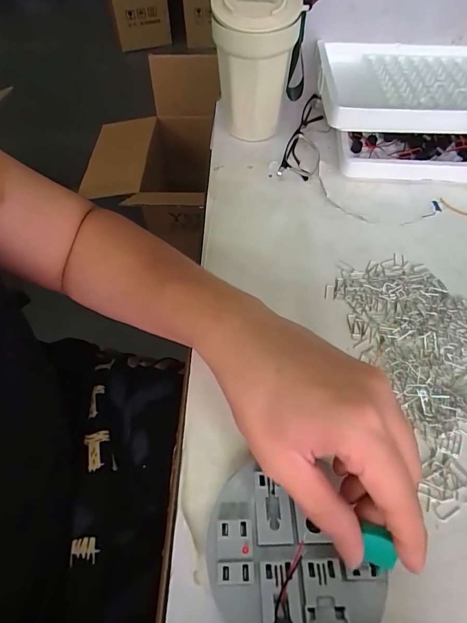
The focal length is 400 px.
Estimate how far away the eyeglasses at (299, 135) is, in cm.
47.4
